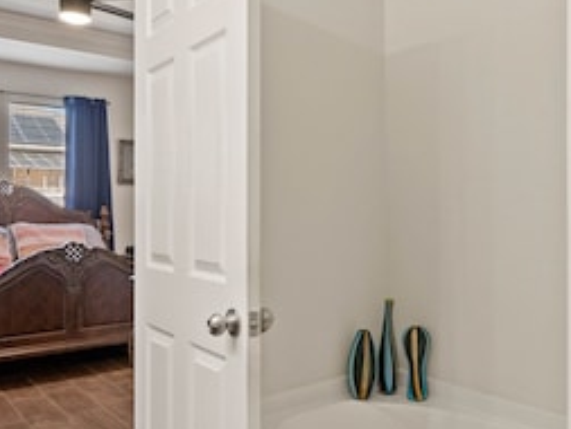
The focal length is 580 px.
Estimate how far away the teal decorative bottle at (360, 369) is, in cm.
229.9
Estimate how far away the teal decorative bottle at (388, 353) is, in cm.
235.2
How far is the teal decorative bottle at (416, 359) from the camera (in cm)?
229.1
